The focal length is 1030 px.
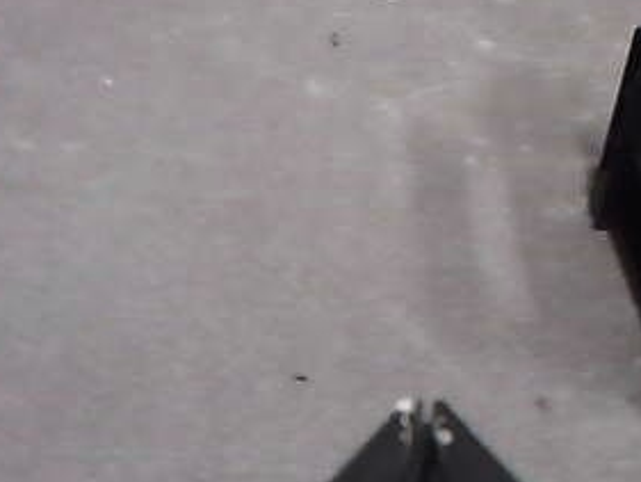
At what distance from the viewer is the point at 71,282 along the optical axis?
337 mm

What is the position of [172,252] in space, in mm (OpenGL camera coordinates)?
(-49, -4, -354)

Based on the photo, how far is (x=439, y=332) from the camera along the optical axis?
329 mm

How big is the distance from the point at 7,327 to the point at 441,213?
0.16 m

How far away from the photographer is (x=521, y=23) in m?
0.55

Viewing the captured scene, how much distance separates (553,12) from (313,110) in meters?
0.19

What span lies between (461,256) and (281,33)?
0.643ft

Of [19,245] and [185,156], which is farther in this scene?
[185,156]

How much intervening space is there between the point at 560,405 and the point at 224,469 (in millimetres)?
101

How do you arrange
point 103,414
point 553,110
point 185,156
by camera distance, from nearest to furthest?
point 103,414 < point 185,156 < point 553,110

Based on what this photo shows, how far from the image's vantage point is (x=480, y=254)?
36.7 cm

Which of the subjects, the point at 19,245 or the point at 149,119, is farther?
the point at 149,119

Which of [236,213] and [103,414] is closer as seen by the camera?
[103,414]

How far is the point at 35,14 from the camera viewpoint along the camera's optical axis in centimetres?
50.4

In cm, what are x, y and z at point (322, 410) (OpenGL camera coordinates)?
(0.1, -4.8, -29.7)

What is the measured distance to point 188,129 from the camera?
1.397 feet

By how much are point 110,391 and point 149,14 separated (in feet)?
0.87

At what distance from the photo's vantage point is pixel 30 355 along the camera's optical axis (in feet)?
1.01

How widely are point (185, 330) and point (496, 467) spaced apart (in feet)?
0.72

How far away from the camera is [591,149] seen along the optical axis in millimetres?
438

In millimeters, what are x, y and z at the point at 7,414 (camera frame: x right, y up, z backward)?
(-83, -46, -289)

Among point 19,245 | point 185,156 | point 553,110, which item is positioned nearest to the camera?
point 19,245

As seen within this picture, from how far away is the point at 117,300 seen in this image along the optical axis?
13.04 inches
